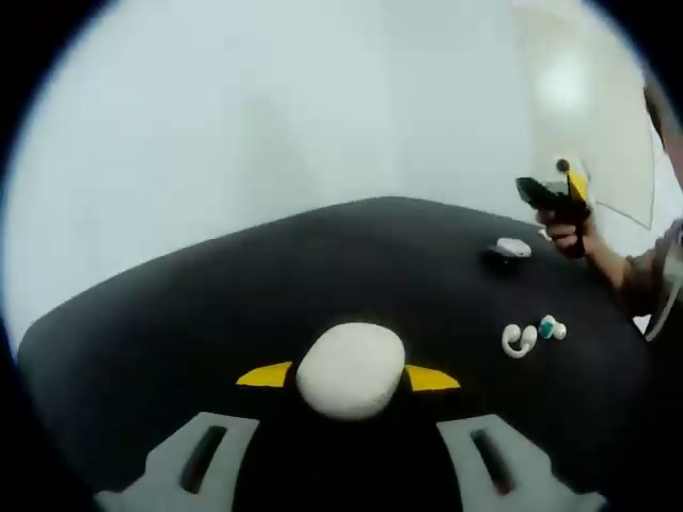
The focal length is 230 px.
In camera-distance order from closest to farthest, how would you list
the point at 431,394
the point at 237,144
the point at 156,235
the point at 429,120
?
the point at 431,394, the point at 156,235, the point at 237,144, the point at 429,120

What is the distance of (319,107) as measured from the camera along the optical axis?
1.512 feet

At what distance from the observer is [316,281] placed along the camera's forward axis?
22.0cm

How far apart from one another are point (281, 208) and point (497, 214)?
0.640 metres

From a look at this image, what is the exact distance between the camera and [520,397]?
86 millimetres

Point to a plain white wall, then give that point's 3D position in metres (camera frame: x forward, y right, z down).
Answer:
[267, 117], at (0.377, -0.168, -0.300)

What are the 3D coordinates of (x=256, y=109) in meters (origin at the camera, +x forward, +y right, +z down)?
(0.351, -0.185, -0.309)

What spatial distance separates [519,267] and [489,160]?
51.5 cm

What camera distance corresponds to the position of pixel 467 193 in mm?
659

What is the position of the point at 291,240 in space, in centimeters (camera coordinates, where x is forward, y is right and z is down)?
(33.2, -8.5, -3.3)

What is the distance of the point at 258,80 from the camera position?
32.2 cm

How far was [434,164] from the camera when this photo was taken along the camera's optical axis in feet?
2.267

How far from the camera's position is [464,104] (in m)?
0.535

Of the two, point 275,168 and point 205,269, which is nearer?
point 205,269

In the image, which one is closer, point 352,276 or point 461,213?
point 352,276

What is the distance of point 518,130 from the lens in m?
0.464

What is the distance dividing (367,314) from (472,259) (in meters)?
0.184

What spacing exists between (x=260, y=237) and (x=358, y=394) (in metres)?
0.319
